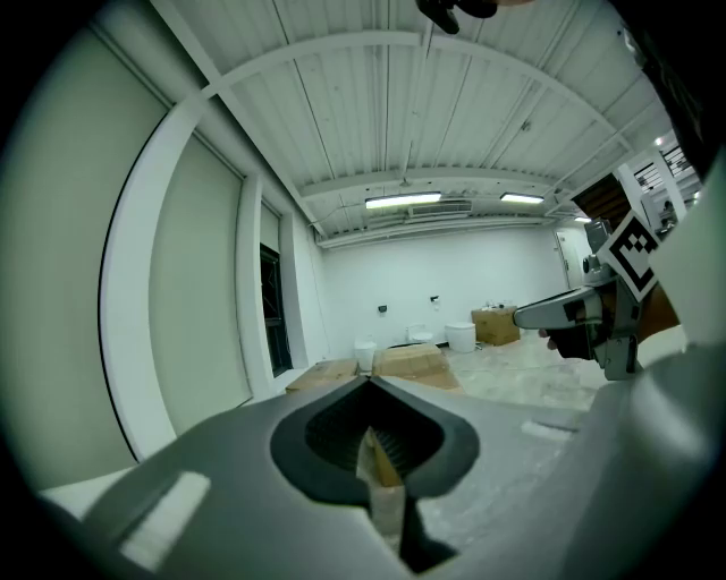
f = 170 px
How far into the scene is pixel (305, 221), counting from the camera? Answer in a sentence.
Pixel (305, 221) sits about 2.7 m away.

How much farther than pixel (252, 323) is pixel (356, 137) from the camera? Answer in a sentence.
It's 0.3 m farther away.

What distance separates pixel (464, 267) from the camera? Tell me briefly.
Looks like 3.2 m.

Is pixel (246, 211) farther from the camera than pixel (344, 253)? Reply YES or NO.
NO

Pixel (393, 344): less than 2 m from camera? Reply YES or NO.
NO

